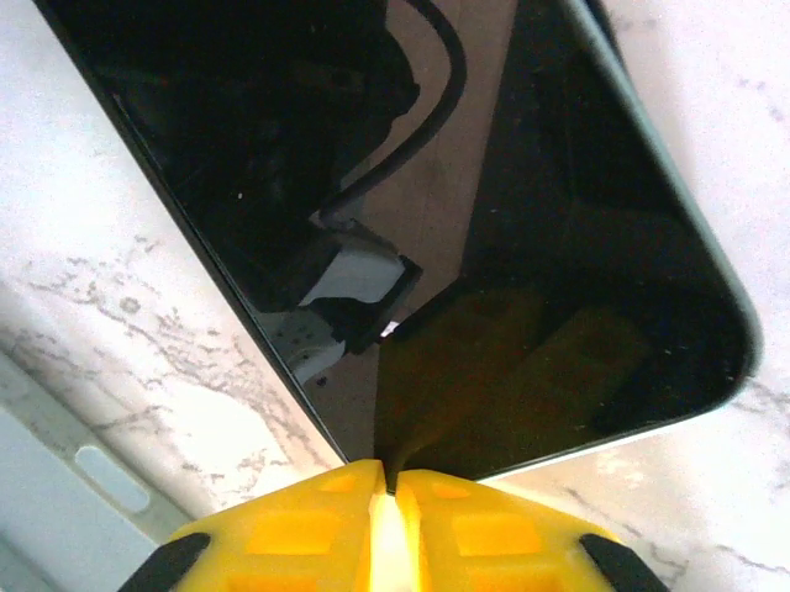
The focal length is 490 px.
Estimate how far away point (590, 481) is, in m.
0.09
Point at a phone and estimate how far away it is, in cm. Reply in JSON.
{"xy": [500, 299], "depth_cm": 8.5}
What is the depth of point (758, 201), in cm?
7.1
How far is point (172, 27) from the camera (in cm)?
8.6
